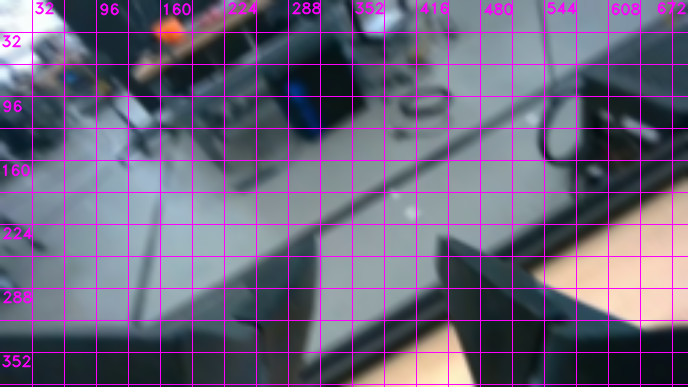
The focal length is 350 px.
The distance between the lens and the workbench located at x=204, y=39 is 209 centimetres.
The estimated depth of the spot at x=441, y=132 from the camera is 180 centimetres.
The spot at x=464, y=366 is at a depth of 22 centimetres.
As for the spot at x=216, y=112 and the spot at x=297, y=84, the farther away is the spot at x=216, y=112.
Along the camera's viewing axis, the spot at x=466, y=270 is 9 centimetres out.
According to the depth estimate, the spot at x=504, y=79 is 190 centimetres from the camera.
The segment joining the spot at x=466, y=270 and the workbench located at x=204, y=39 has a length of 240 centimetres.
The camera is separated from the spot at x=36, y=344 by 3 centimetres.
